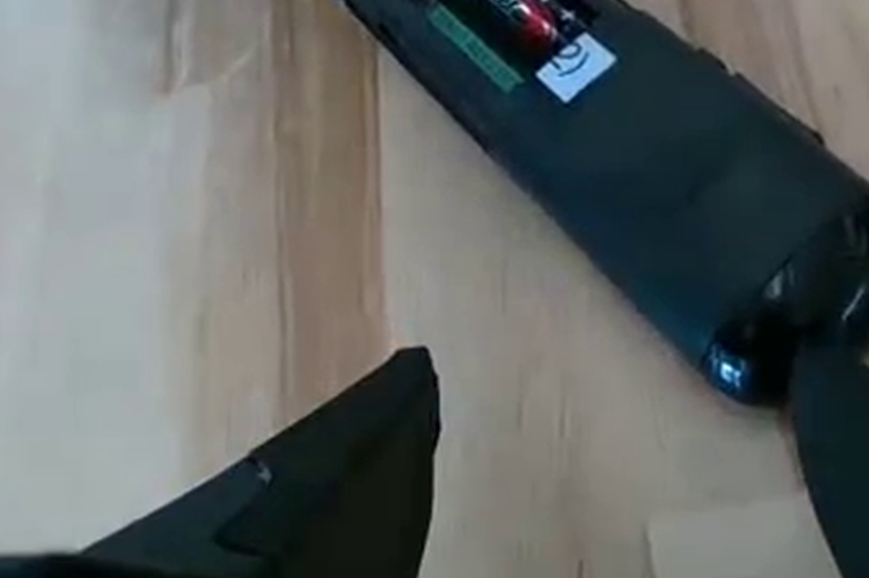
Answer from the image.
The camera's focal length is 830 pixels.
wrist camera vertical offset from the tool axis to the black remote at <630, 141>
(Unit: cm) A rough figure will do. up: 2
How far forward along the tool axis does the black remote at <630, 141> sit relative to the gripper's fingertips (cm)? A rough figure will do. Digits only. 4
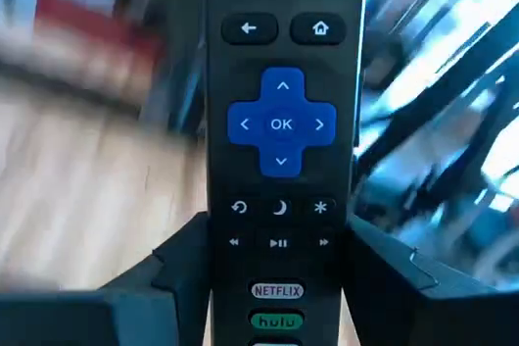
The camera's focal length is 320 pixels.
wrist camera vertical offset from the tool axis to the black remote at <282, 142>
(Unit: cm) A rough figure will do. up: 3
